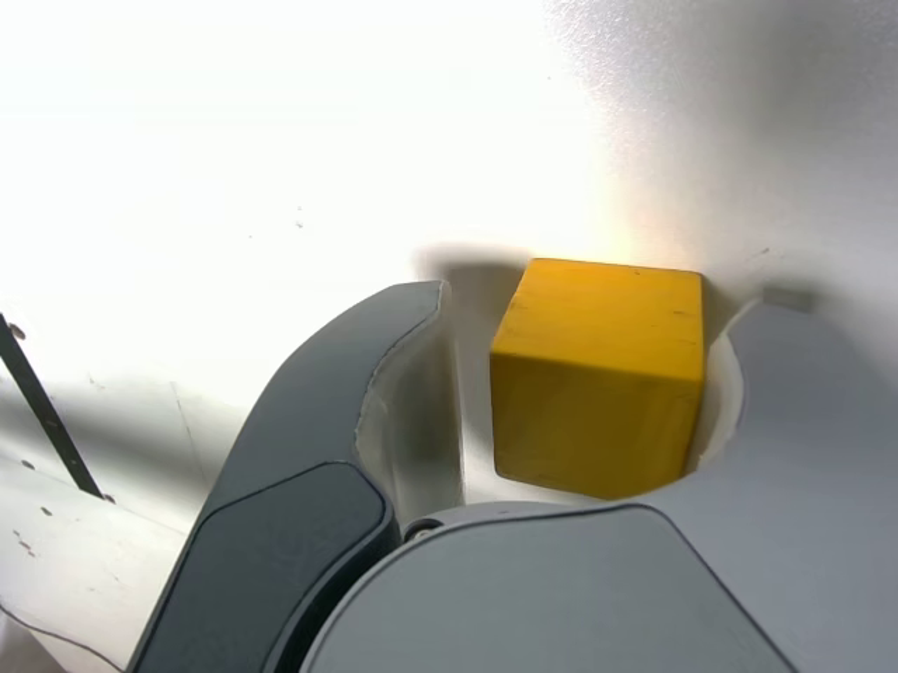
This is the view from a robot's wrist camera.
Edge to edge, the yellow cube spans 39 millimetres.
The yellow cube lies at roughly 101 millimetres from the camera.
